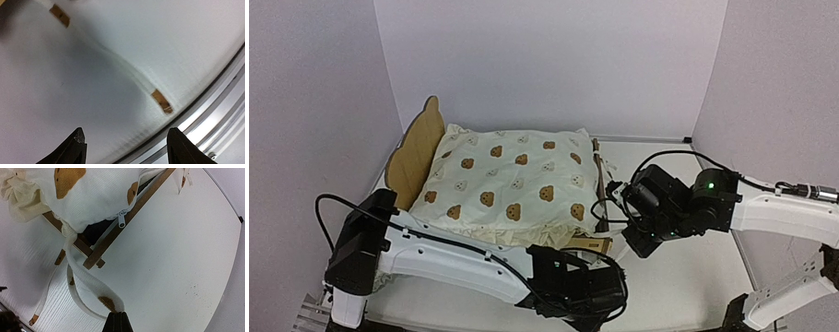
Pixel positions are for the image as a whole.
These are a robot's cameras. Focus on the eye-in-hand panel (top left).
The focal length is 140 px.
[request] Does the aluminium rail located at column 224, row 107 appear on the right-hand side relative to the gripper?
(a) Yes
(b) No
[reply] a
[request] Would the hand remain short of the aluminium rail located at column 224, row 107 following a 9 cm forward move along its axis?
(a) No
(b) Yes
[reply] a
